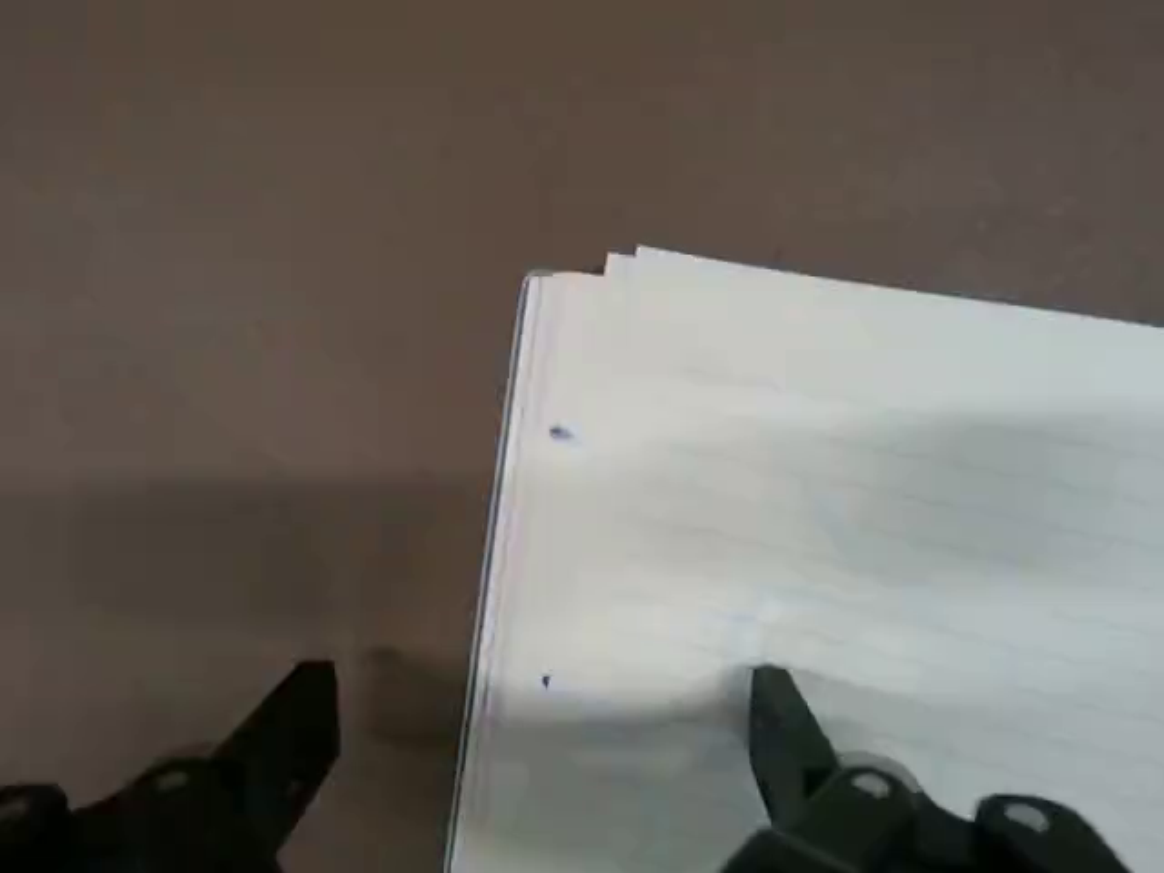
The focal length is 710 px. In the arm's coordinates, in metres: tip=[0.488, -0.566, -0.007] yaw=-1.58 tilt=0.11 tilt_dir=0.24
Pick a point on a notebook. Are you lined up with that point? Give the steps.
Notebook: at (883, 491)
Going straight down, the gripper lands at: (547, 675)
Gap right in the picture ≈ 0.070 m
Gap up in the picture ≈ 0.042 m
Picture right, in the arm's axes = (cos(yaw), sin(yaw)) = (cos(-1.58), sin(-1.58)) = (-0.009, -1.000)
Picture up, in the arm's axes = (-sin(yaw), cos(yaw)) = (1.000, -0.009)
Move = gap right * picture right + gap up * picture up = 0.070 * (-0.009, -1.000) + 0.042 * (1.000, -0.009) = (0.041, -0.070) m
Goal = tip + move = (0.488, -0.566) + (0.041, -0.070) = (0.529, -0.636) m
Distance to move = sqrt(0.041^2 + (-0.070)^2) = 0.081 m
Lined up (within 0.02 m)? 0.081 >= 0.02, so no
